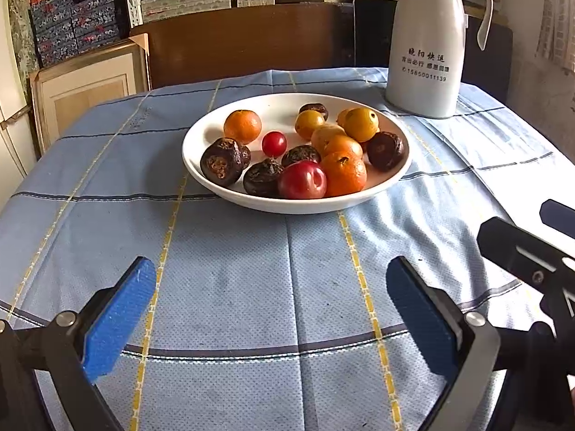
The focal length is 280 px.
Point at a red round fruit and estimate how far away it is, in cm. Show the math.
Location: (303, 180)
Opposite edges: (278, 179), (326, 179)
Size in pixels = 326 - 278 = 48 px
Real size ≈ 3.9 cm
Distance = focal length × real size / size in pixels = 280 × 3.9 / 48 = 22.8 cm
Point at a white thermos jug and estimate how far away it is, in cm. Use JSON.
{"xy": [429, 33], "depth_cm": 35.0}
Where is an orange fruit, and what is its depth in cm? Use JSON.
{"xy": [344, 170], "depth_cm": 23.4}
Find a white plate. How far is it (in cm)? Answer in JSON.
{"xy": [278, 110], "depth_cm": 41.0}
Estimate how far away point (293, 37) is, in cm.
106.7
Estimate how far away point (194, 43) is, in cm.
103.6
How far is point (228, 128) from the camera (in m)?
0.332
